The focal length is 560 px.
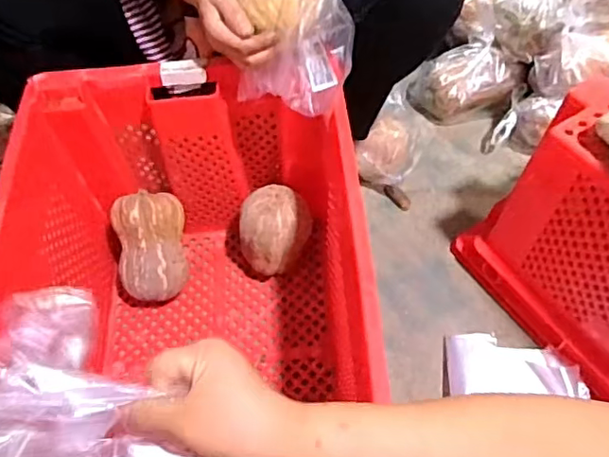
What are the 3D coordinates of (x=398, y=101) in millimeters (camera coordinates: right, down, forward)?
(170, -225, 1062)

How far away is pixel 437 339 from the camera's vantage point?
2.918 ft

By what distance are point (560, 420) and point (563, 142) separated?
49.1cm

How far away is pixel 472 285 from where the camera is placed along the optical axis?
3.043 ft

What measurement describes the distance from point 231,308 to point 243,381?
61.8 cm

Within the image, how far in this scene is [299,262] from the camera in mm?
972

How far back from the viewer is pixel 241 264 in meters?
0.969

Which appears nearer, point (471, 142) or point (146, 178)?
point (146, 178)

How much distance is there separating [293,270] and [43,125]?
43.8 cm

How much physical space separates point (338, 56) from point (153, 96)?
11.09 inches

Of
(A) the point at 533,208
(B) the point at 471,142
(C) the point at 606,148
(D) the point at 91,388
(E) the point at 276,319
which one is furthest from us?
(B) the point at 471,142

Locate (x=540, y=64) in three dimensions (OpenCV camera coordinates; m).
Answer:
(0.400, -0.273, 1.007)

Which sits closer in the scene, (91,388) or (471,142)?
(91,388)

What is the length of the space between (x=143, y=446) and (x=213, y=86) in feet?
1.950

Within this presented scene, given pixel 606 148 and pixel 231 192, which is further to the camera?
pixel 231 192

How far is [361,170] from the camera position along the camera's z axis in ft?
3.321

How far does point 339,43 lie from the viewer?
0.699m

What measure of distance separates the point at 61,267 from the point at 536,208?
66.6 centimetres

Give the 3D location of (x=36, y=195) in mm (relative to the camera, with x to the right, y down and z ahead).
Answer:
(-358, -41, 744)

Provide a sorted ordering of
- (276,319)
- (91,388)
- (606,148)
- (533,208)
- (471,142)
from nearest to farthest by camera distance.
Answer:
(91,388)
(606,148)
(533,208)
(276,319)
(471,142)

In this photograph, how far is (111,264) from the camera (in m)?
0.964

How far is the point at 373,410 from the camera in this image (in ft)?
1.035

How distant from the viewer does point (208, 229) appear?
3.331 feet
